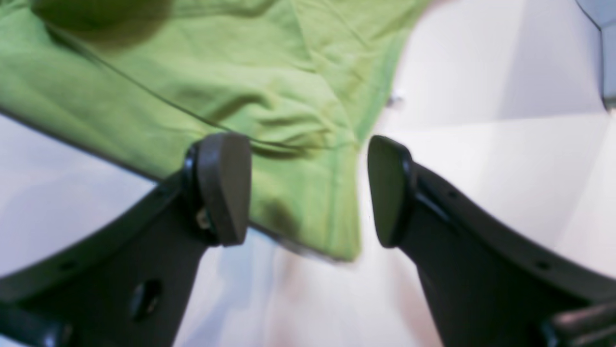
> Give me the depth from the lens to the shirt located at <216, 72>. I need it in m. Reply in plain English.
Measured from the camera, the shirt located at <216, 72> is 0.161 m away.
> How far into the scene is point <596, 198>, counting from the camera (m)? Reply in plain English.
Seen from the camera, point <596, 198> lies at a depth of 0.241 m.
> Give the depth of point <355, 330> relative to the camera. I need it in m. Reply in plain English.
From the lens, point <355, 330> is about 0.172 m away.
